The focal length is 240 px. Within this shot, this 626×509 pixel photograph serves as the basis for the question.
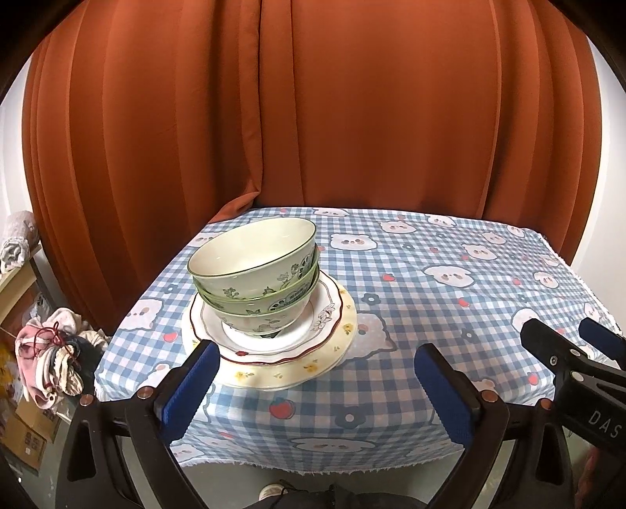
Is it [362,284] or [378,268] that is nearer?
[362,284]

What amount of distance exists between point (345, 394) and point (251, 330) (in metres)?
0.117

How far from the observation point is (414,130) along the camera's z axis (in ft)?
1.736

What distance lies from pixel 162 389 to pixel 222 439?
0.749ft

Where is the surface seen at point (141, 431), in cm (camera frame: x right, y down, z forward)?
(-5.2, 4.7, 4.6)

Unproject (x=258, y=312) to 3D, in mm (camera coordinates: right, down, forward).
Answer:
(-47, 32, 192)

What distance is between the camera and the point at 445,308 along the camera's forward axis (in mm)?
334

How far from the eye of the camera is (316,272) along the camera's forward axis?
22.6 cm

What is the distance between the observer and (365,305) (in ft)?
1.123

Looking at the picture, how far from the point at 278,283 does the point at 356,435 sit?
169mm

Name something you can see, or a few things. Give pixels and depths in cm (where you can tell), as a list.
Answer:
- orange curtain (313,118): 51.7 cm
- shelf (16,270)

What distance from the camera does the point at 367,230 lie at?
562 millimetres

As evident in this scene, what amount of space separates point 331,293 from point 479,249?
0.468m

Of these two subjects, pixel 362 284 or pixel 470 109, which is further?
pixel 470 109

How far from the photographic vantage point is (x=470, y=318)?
313mm

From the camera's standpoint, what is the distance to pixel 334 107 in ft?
1.639

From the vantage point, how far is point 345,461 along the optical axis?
0.247 metres
